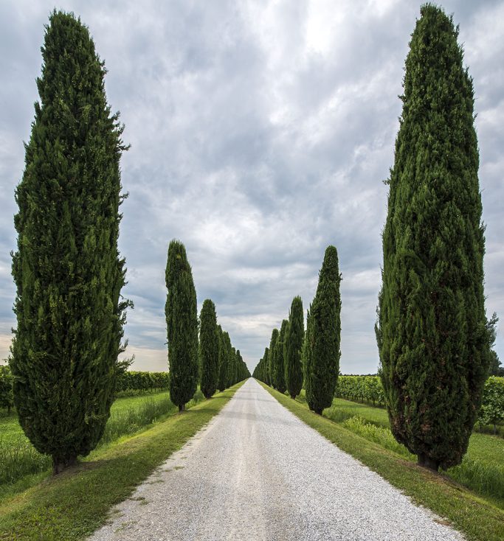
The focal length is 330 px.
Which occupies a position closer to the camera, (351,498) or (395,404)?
(351,498)

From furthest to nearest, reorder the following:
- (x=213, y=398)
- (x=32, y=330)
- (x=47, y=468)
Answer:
1. (x=213, y=398)
2. (x=47, y=468)
3. (x=32, y=330)

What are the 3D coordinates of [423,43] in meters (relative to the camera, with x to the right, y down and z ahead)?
(3.82, -5.05, 7.35)

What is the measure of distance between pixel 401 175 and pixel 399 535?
6.46 metres

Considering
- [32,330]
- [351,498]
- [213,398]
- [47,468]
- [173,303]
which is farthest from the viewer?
[213,398]

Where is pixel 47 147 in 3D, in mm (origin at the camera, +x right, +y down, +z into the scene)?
(-3657, -2198, 5910)

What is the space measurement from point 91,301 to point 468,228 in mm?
7214

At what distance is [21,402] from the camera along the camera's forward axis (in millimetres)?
5559

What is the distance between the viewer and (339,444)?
312 inches

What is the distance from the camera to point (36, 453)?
23.0ft

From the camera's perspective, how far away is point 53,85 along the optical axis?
20.6 feet

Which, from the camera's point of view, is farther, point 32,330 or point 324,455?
point 324,455

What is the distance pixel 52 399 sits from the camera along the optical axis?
5461mm

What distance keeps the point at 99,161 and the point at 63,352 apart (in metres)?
3.60

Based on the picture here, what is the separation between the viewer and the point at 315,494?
448 cm

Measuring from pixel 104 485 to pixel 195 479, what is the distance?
1.28 meters

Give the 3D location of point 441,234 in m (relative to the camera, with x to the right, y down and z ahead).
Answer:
(3.68, -0.69, 6.40)

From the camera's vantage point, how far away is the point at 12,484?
5719 millimetres

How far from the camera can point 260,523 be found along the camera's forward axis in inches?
140

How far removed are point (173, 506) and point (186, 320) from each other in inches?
510

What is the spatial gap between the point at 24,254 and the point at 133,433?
7.19 meters

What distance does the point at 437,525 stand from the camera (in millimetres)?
3611

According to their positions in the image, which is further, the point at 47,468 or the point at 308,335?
the point at 308,335
